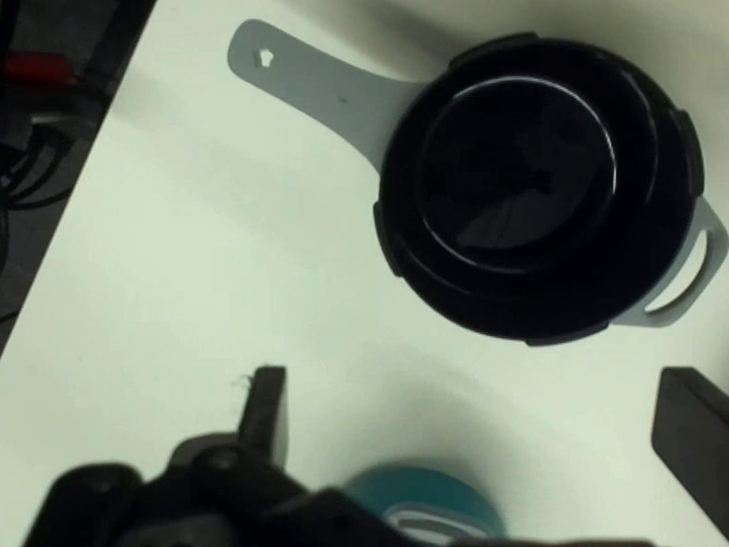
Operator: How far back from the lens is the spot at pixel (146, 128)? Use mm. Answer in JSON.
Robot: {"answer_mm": 358}
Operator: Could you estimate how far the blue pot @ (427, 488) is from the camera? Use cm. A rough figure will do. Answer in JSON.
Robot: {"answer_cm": 34}
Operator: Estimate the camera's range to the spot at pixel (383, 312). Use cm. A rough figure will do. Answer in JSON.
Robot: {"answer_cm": 37}
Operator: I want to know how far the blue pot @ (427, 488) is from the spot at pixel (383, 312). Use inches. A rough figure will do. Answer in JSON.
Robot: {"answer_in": 4}
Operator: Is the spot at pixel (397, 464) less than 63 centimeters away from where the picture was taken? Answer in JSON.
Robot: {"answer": true}
